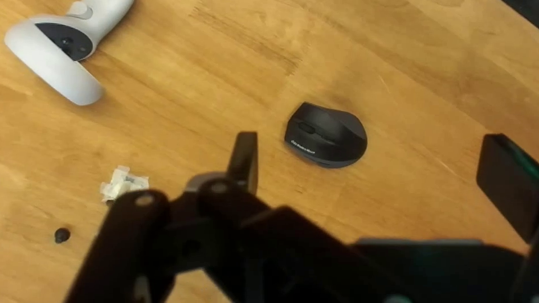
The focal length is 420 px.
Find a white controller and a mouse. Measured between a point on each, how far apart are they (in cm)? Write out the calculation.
White controller: at (73, 35), depth ≈ 40.1 cm
Mouse: at (326, 135), depth ≈ 47.9 cm
Offset across the image ≈ 27.0 cm
Depth offset = 47.9 − 40.1 = 7.8 cm
Straight-line distance = √(offset across the image² + depth offset²) = √(27.0² + 7.8²) = 28.1 cm
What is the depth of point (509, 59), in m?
0.549
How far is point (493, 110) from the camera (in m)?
0.555
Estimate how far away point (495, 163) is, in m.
0.148
